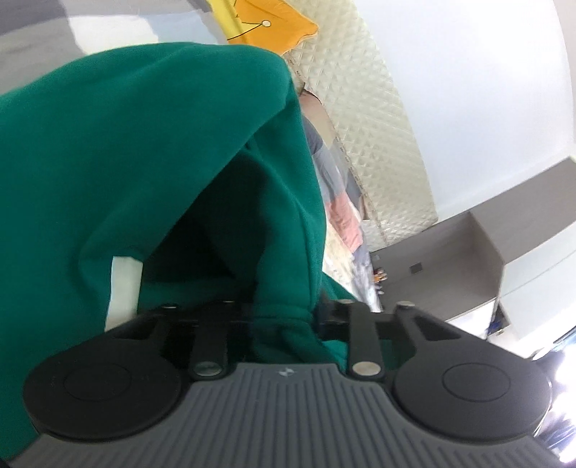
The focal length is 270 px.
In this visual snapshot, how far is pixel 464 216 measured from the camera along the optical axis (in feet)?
4.627

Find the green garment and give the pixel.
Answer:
(136, 172)

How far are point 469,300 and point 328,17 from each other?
1743mm

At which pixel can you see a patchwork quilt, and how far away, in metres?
[334, 190], 0.867 metres

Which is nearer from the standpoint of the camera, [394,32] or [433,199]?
[394,32]

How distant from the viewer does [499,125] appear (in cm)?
109.1

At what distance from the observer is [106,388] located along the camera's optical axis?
4.5 cm

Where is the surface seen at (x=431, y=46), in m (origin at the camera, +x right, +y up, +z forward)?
(0.656, 0.826, 0.902)

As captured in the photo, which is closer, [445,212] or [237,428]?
[237,428]

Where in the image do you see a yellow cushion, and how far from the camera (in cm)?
[273,25], 71.4 cm

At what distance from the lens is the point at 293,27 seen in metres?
0.746

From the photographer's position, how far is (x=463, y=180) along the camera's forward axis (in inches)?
51.64

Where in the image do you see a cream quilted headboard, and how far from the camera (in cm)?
(374, 126), 108.0 cm

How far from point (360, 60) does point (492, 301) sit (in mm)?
1563

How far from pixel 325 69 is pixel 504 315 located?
180.6cm

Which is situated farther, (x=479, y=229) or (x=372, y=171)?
(x=479, y=229)

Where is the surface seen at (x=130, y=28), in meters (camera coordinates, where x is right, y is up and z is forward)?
(-0.200, 0.252, 0.229)

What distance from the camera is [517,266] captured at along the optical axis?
107.8cm

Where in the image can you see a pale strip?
[124, 288]

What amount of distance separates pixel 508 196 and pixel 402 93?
1052mm

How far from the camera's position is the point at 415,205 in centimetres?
132.3

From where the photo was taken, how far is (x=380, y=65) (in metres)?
0.928
